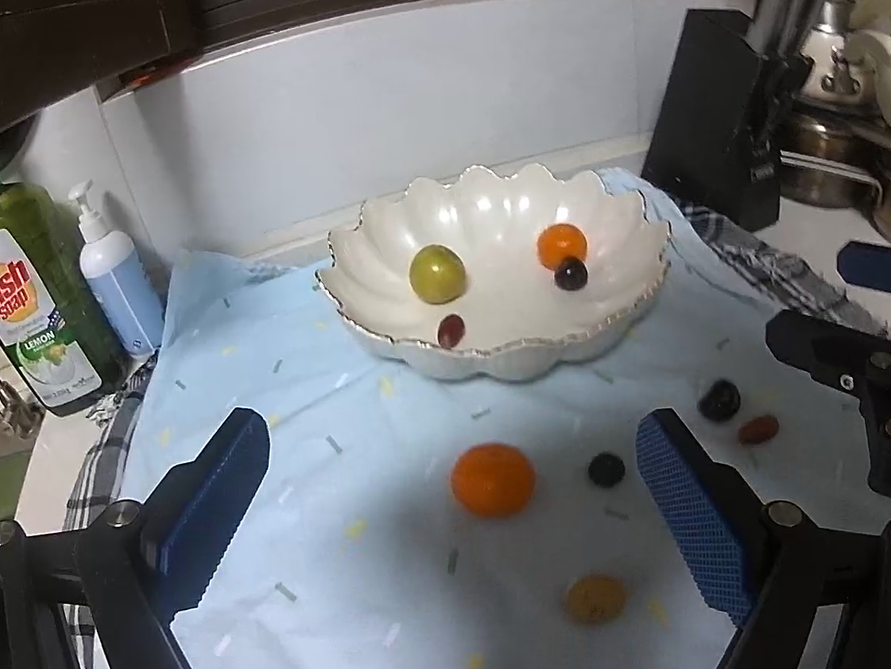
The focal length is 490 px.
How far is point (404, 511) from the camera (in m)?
0.265
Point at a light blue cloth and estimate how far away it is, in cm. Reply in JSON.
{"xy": [367, 625], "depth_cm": 20.4}
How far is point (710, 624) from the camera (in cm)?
17.1
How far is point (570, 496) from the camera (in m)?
0.256
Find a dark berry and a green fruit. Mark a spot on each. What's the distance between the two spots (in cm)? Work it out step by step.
Dark berry: pixel (570, 277), depth: about 40.1 cm
Green fruit: pixel (438, 273), depth: about 39.9 cm
Offset in the image plane: about 11.0 cm
Depth offset = 40.1 - 39.9 = 0.2 cm
Distance = sqrt(offset in the image plane^2 + depth offset^2) = sqrt(11.0^2 + 0.2^2) = 11.0 cm
